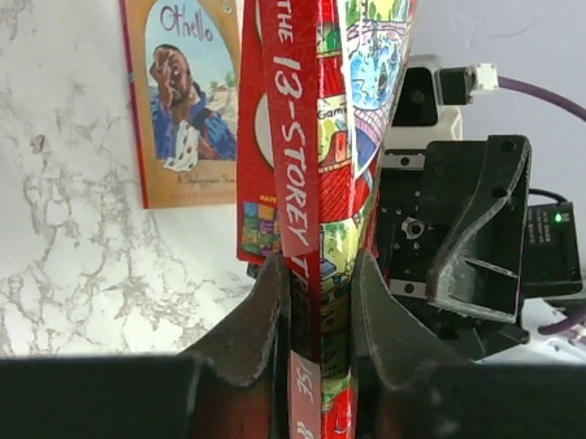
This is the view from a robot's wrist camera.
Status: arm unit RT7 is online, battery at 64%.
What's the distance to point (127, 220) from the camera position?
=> 361 mm.
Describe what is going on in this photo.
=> A dark gripper is holding a colourful book with a red spine over a pale, marble-patterned surface. Another book, titled Othello, lies flat beyond it. On the right is some black mechanical equipment with a purple cable.
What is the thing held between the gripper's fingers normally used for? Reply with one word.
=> Reading
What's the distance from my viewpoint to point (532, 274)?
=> 325 mm.
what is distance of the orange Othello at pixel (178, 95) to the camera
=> 408 mm.
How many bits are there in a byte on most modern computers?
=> Eight bits
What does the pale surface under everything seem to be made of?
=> It looks like white marble with grey-brown veins, or something printed to look like it.
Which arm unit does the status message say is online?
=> The unit that is online is RT7.
